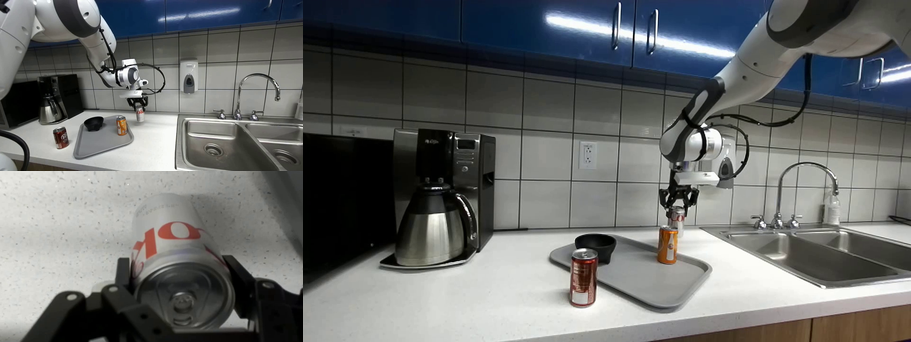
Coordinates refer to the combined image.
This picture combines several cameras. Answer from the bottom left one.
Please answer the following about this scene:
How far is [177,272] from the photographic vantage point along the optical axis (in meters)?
0.138

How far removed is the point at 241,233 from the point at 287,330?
210 mm

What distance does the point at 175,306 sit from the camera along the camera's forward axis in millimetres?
147

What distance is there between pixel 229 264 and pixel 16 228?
0.227 m

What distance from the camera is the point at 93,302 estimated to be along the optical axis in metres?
0.120

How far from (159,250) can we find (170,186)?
0.127m

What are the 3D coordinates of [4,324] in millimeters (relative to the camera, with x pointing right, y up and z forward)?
(-208, -96, 358)

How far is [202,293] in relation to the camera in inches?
5.70

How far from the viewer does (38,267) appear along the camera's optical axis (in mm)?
304

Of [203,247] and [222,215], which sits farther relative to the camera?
[222,215]

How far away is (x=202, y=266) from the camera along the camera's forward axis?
137 mm

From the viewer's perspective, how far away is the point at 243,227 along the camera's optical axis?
283mm

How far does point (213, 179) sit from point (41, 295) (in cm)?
24.7

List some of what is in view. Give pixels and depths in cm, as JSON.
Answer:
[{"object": "counter", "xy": [39, 206], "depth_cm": 26.0}, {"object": "silver-white can", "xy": [181, 260], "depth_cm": 13.6}]

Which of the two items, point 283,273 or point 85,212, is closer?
point 85,212

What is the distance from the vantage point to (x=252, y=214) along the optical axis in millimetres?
275

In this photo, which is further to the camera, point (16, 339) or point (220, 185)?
point (16, 339)

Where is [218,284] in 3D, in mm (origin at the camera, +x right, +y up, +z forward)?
(35, -14, 142)
